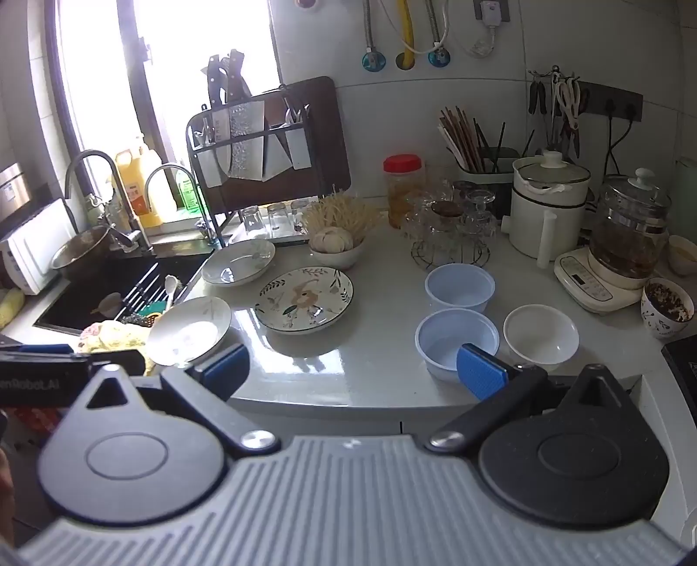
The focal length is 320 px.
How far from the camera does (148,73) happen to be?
0.791 m

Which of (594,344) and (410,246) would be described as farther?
(410,246)

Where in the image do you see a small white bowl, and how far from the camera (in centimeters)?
(541, 333), 43.7 centimeters

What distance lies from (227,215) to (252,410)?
1.840ft

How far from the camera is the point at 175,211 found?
105.4 centimetres

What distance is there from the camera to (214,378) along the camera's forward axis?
0.098 metres

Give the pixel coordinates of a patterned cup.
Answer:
(667, 307)

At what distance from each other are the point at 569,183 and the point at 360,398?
0.518 metres

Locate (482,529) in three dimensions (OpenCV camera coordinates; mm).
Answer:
(19, 38, 32)

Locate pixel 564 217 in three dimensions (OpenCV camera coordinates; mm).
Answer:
(412, -96, 525)

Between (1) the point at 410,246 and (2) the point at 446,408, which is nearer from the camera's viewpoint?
(2) the point at 446,408

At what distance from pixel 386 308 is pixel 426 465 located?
0.517m

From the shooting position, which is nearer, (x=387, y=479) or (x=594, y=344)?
(x=387, y=479)

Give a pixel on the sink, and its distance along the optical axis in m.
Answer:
(134, 289), 0.770 m

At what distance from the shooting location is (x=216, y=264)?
73.4 cm

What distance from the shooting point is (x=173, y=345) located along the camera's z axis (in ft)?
1.767

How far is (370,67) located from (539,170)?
450mm

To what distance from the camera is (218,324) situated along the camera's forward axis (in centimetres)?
56.4

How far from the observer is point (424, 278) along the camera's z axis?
61.7 cm

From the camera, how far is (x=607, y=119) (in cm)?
61.6
